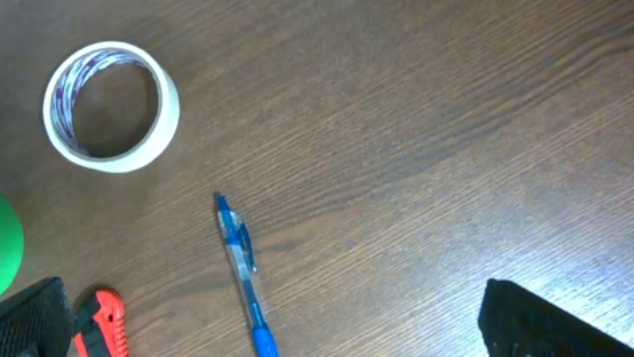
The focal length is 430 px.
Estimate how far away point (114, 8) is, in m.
0.338
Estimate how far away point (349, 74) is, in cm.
31.2
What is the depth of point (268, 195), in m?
0.301
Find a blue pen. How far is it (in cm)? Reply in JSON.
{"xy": [234, 229], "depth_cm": 29.4}
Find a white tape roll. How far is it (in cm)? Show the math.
Location: (110, 54)
Edges: (63, 62), (157, 157)
Size in pixels = √((157 - 63)² + (157 - 62)²) = 134 px
Actual size ≈ 9.4 cm
Distance from the camera = focal length · actual size / size in pixels = 430 · 9.4 / 134 = 30.2 cm
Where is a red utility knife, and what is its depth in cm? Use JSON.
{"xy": [100, 316], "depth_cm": 28.6}
